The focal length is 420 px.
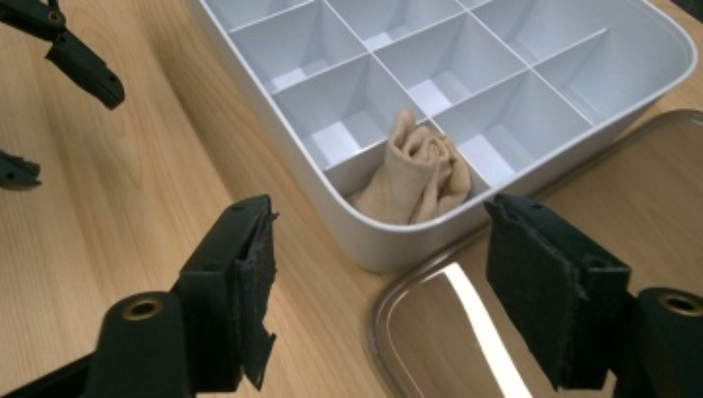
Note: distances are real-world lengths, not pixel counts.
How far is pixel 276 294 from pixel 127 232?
0.107m

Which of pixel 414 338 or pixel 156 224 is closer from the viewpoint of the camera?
pixel 414 338

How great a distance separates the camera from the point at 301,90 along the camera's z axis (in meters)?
0.257

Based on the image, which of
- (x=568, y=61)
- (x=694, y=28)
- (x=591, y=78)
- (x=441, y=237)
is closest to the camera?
(x=441, y=237)

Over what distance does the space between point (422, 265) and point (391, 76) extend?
11.7cm

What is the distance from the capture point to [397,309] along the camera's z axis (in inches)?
9.73

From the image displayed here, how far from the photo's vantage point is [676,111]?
0.315 meters

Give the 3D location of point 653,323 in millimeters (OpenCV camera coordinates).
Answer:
(44, 18, 62)

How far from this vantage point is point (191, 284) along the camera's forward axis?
2.63 inches

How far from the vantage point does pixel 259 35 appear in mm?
283

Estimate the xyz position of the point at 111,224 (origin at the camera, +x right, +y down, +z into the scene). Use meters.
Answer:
(-0.155, 0.016, 0.269)

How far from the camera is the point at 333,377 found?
9.08 inches

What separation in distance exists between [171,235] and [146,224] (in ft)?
0.065

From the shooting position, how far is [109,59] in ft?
1.100

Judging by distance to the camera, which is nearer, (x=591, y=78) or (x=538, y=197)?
(x=538, y=197)

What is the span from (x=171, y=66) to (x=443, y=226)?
259 millimetres

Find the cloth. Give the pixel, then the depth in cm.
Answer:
(418, 177), 20.7 cm

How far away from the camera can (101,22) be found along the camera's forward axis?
0.355 metres
